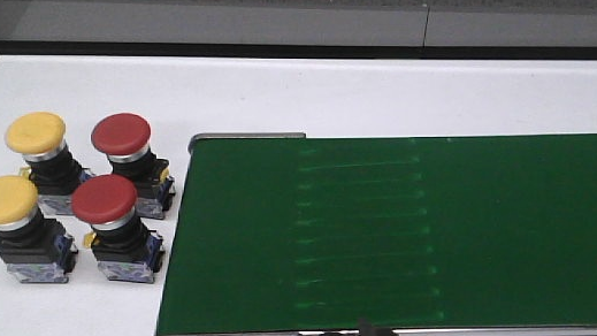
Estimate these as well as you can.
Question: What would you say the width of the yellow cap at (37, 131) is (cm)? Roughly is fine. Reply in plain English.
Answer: For the yellow cap at (37, 131), the width is 4 centimetres.

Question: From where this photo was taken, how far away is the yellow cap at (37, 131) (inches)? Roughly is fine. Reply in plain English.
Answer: Relative to the camera, the yellow cap at (37, 131) sits at a depth of 15 inches.

